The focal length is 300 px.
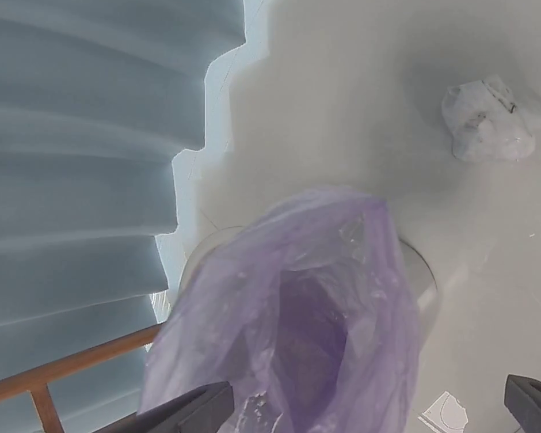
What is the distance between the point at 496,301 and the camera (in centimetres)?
28.3

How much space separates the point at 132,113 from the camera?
51.2 centimetres

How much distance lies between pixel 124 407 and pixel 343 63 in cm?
111.8

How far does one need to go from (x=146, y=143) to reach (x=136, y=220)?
0.154 m

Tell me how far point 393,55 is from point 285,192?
0.277 m

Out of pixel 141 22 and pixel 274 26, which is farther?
pixel 274 26

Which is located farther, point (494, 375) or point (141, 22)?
point (141, 22)

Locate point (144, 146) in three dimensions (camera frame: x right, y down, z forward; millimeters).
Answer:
(-252, -137, 601)

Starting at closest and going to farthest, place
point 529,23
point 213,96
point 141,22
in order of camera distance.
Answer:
point 529,23 → point 141,22 → point 213,96

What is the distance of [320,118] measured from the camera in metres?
0.466

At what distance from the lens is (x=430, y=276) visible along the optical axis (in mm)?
340

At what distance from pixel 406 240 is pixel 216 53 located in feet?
1.675

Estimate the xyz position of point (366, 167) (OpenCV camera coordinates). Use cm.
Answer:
(13.4, -7.2, 41.1)

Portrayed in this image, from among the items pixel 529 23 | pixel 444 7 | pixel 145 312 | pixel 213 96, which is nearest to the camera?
pixel 529 23

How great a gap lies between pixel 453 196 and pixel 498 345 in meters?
0.207

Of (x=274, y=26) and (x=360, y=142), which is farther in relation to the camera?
(x=274, y=26)

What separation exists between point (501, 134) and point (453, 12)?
208 millimetres

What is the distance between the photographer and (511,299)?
10.62 inches

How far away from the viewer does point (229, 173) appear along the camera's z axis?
2.049ft

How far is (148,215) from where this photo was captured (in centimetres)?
64.6

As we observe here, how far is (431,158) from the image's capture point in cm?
34.3

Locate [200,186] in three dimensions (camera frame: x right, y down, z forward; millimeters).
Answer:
(-158, -66, 697)

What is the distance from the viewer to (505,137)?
0.243 meters
